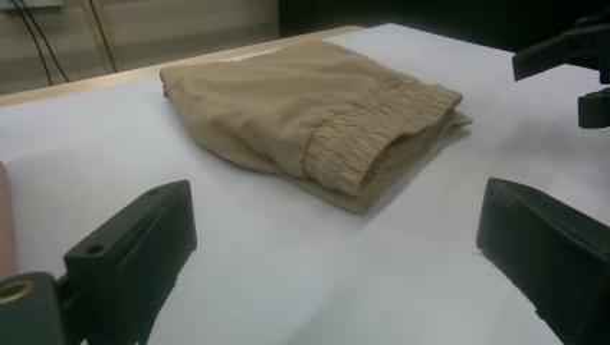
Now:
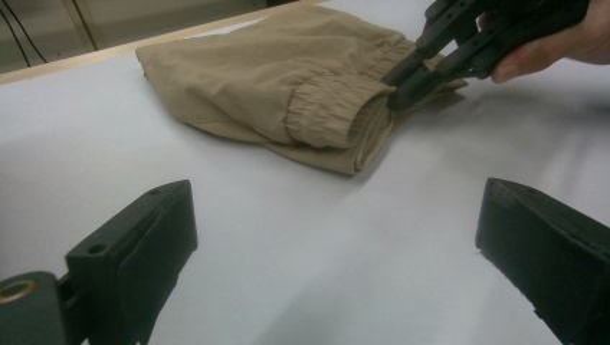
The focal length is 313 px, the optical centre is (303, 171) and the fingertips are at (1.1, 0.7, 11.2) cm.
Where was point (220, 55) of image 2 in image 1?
[244, 88]
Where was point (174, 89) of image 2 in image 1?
[199, 119]
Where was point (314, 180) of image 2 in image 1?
[326, 213]
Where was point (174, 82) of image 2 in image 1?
[200, 112]
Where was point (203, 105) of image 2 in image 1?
[226, 136]
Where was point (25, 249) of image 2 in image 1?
[45, 255]
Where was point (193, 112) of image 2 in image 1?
[216, 142]
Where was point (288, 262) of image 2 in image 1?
[294, 284]
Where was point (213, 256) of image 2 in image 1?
[220, 272]
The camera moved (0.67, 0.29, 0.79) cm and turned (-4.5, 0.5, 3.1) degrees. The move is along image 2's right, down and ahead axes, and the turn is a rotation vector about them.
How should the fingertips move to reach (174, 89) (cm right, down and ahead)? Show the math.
In image 1: (199, 119)
Lens distortion: small, but the shift is too small to rely on once the turn is undone
Depth by eye ≈ 25.2 cm
Right of the camera ≈ -10.5 cm
Down from the camera ≈ -6.7 cm
Offset = (right, down, depth) − fingertips = (-10.5, -6.7, 25.2) − (1.1, 0.7, 11.2) = (-11.6, -7.4, 14.0) cm
Between the fingers? no
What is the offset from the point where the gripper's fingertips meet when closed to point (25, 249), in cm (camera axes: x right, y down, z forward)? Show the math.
In image 1: (45, 255)
Lens distortion: small
With the camera's turn undone = (45, 255) rotated by (4.5, -0.5, -3.1) degrees = (50, 243)
Disparity in x = 50 − 25 = 25 px
Pixels from centre = 50 − 303 = -253 px
Depth = (focal length × move right − pixels from centre × move ahead) ÷ disparity = (313 × 0.67 − (-253) × 0.79) ÷ 25 = (209.71 − (-199.87)) ÷ 25 = 409.58 ÷ 25 = 16.4 cm
Right of the camera ≈ -14.8 cm
Down from the camera ≈ 4.1 cm
Offset = (right, down, depth) − fingertips = (-14.8, 4.1, 16.4) − (1.1, 0.7, 11.2) = (-15.9, 3.4, 5.2) cm
Between the fingers? no
